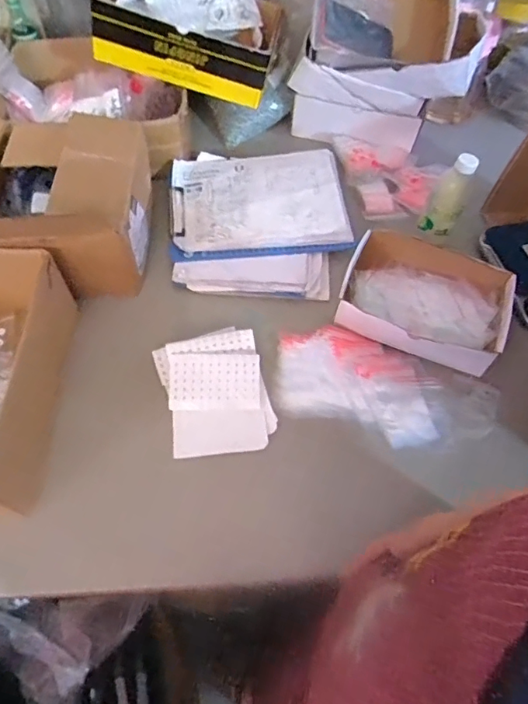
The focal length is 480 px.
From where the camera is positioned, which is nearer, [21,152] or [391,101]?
[21,152]

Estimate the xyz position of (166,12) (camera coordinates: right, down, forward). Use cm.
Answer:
(-18.1, -63.1, 88.5)

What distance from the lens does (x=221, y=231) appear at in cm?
80.2

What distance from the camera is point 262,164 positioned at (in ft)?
2.85

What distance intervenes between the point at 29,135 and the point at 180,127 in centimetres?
25.2

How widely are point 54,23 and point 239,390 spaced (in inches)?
33.72

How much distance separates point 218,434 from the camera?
2.093 ft

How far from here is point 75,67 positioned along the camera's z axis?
0.92m

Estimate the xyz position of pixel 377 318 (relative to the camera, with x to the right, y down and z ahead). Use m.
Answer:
(0.162, -0.047, 0.680)

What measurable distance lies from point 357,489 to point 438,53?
96.1 cm

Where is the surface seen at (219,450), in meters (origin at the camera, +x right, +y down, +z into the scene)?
(-0.059, 0.130, 0.629)

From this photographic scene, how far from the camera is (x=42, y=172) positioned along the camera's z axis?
0.72 m

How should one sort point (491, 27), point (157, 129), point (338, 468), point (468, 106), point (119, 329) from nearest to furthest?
1. point (338, 468)
2. point (119, 329)
3. point (157, 129)
4. point (491, 27)
5. point (468, 106)

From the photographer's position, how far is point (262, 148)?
3.258 ft

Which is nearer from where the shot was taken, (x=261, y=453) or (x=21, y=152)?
(x=261, y=453)

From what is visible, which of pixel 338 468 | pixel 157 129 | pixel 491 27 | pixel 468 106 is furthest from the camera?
pixel 468 106

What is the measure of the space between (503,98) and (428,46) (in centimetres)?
19.8

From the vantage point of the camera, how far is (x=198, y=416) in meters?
0.64

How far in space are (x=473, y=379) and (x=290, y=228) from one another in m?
0.37

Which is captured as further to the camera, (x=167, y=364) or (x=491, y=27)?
(x=491, y=27)

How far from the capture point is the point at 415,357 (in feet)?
2.33

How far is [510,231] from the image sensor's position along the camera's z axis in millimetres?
806

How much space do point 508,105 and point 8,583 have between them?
1.24 metres
